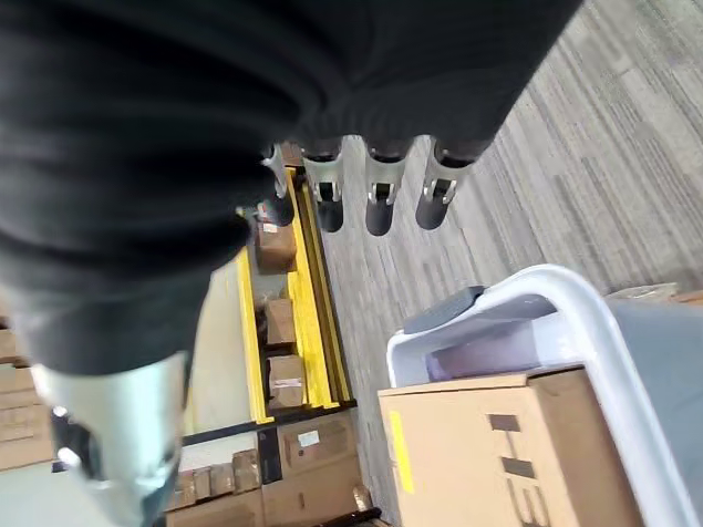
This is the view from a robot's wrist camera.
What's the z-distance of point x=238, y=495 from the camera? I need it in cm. 171 centimetres or so.
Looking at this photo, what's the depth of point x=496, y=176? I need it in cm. 102 centimetres or so.
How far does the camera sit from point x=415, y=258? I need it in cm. 142 centimetres, roughly.
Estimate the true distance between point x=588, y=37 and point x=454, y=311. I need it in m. Around 0.73 metres, point to point.
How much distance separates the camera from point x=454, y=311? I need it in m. The camera is 0.43 metres from point x=454, y=311.
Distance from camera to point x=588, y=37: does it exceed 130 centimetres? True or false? False
